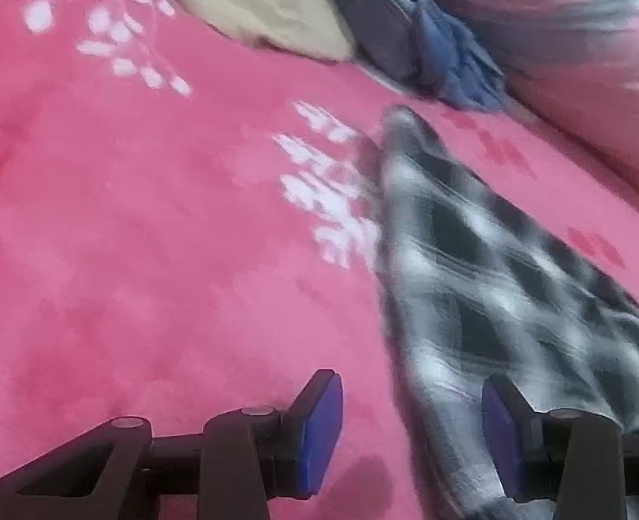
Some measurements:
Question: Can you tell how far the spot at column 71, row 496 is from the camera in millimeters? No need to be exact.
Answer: 80 millimetres

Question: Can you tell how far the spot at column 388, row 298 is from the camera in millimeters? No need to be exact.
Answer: 236 millimetres

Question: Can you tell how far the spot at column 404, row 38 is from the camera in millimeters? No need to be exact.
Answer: 438 millimetres

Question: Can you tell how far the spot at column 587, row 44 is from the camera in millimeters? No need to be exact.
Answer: 611 millimetres

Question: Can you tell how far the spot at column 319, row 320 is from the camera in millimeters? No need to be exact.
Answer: 202 millimetres

